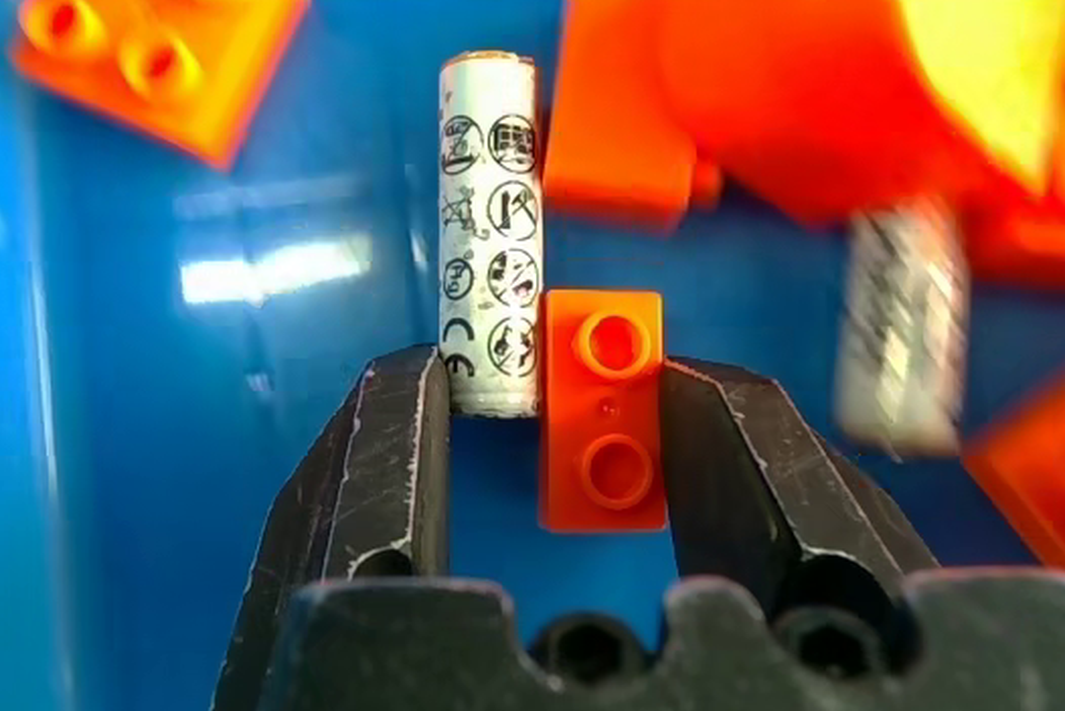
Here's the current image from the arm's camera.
1. Report x, y, z in mm for the grey-silver battery, relative to the camera, with axes x right, y down, z forward.
-1, -17, 107
